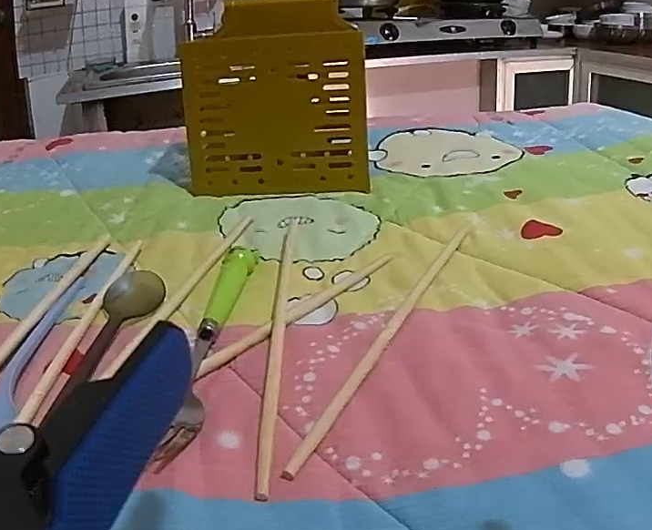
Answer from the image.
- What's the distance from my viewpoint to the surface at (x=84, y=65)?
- approx. 160.1 cm
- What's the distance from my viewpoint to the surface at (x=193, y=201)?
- approx. 44.3 cm
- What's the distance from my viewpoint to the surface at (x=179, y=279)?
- approx. 32.9 cm
